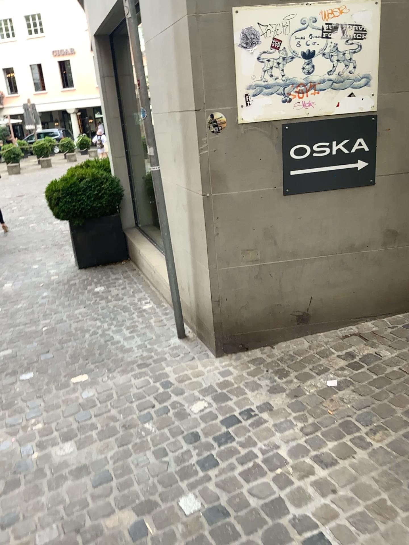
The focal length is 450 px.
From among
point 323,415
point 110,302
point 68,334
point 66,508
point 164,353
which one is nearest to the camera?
point 66,508

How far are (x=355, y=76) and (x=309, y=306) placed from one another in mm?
1394

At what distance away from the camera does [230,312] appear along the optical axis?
9.50 ft

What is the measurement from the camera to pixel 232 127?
2.53m

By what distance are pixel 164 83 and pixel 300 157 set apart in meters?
0.95

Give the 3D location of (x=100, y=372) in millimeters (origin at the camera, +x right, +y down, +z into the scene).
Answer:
(-685, 703, 3002)

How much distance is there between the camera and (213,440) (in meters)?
2.16

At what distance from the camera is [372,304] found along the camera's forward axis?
118 inches

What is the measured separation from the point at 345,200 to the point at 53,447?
2.15 meters

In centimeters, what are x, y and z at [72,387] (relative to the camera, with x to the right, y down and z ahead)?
(-83, 77, 287)

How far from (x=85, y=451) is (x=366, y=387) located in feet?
4.82

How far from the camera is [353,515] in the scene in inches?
65.5

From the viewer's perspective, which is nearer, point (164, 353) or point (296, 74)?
point (296, 74)

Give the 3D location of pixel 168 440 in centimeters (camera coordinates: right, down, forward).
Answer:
(-17, 85, 221)

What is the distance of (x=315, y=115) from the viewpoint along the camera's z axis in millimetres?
2557

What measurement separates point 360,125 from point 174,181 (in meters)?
1.19

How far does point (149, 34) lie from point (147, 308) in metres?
2.18

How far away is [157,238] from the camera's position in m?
4.38

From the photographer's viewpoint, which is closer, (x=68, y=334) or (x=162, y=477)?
(x=162, y=477)

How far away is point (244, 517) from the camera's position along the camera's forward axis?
1.72 m

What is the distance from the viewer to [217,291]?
9.31 feet

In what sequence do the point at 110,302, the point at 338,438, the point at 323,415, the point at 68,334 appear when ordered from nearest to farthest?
the point at 338,438
the point at 323,415
the point at 68,334
the point at 110,302

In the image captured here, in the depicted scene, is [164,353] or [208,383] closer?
[208,383]
